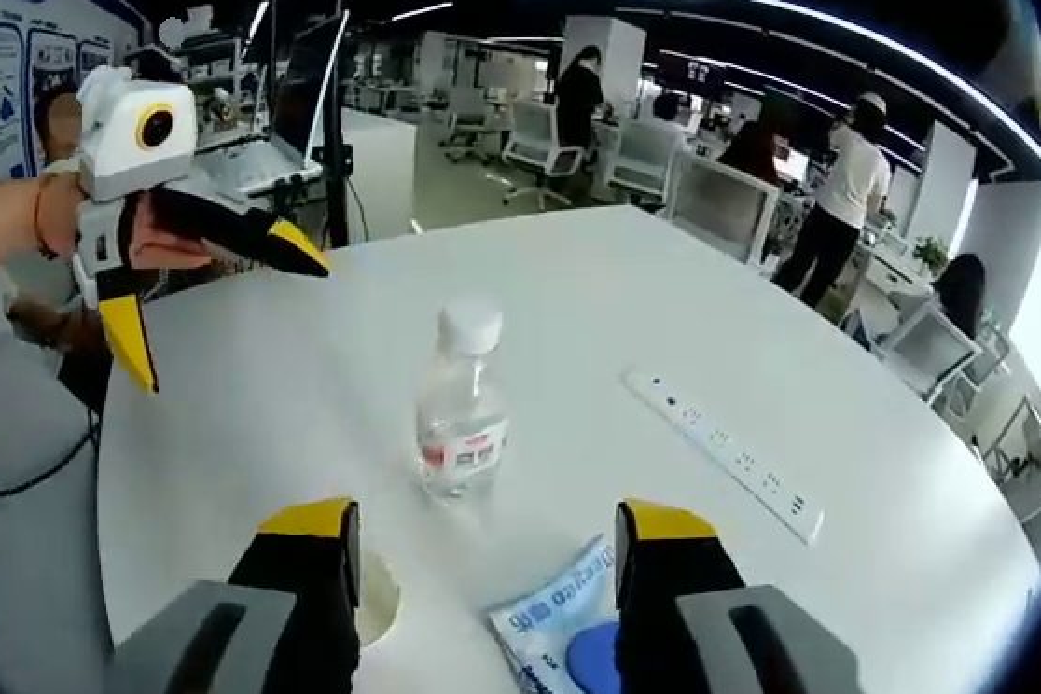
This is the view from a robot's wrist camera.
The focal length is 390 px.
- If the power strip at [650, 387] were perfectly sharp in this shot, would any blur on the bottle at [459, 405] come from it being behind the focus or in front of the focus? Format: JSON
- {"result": "in front of the focus"}
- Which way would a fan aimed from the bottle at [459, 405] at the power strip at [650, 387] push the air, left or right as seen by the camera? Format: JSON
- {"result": "right"}
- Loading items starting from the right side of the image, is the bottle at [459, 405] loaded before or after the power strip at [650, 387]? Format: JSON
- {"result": "after"}
